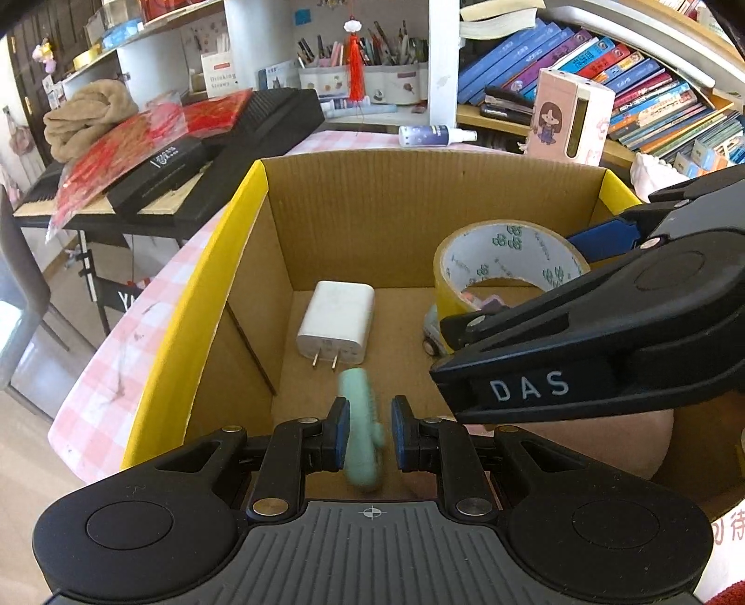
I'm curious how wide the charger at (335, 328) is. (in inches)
1.7
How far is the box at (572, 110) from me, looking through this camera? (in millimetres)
235
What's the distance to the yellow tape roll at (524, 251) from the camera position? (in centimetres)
19.2
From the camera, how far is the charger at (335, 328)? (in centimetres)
21.8
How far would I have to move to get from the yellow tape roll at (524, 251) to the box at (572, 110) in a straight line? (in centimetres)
18.1
